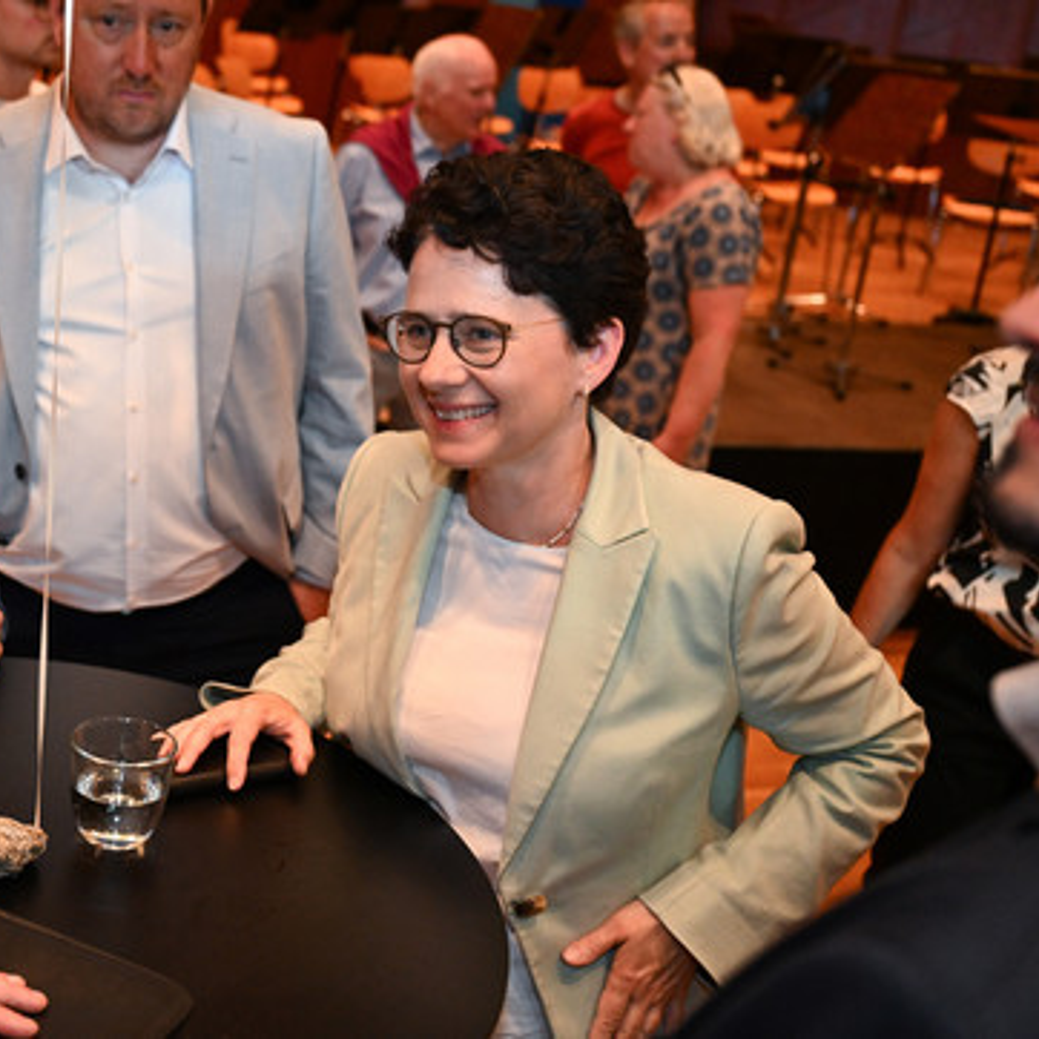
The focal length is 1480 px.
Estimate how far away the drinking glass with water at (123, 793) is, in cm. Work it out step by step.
Edge pixels: (120, 716), (120, 853)
Actual size ≈ 14.5 cm
Apparent size = 853 - 716 = 137 px
Distance from the camera = focal length × actual size / apparent size = 1480 × 14.5 / 137 = 156.6 cm
